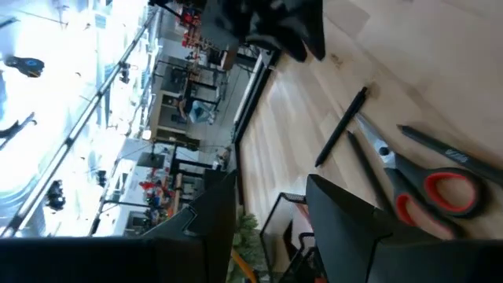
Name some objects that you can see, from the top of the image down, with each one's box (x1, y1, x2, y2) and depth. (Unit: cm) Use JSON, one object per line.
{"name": "black pen", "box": [315, 86, 368, 167], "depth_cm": 34.8}
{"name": "scissors", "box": [356, 114, 484, 239], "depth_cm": 25.0}
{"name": "green plant", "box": [227, 211, 265, 283], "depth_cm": 46.2}

